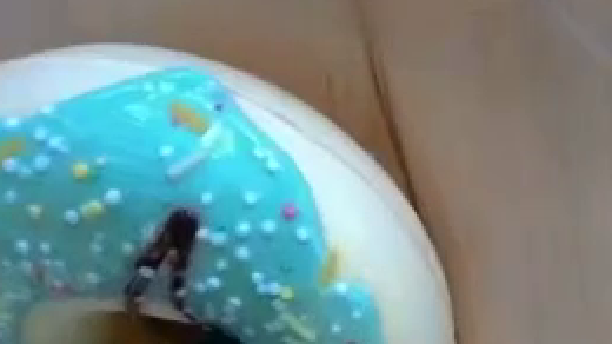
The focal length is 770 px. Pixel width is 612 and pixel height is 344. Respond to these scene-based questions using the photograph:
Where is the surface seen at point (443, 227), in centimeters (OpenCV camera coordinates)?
(1.9, 0.8, 10.4)

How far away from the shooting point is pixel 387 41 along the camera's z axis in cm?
9.5

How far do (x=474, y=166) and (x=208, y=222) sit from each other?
36 mm

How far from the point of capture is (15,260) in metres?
0.09

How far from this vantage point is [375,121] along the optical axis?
0.10 metres

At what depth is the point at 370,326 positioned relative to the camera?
8.7 cm

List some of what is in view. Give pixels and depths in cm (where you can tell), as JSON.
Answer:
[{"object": "green-iced donut", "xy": [151, 293], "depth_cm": 8.8}, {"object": "ring", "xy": [307, 283]}]

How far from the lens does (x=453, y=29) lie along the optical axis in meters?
0.09

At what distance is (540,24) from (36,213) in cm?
6.0

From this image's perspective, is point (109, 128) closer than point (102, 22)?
Yes

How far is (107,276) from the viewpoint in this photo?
0.291ft

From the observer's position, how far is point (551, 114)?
9.2cm

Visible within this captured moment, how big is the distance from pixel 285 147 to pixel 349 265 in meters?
0.01

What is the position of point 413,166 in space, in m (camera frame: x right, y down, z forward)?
(0.014, -0.001, 0.102)

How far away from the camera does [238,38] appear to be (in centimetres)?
10.2
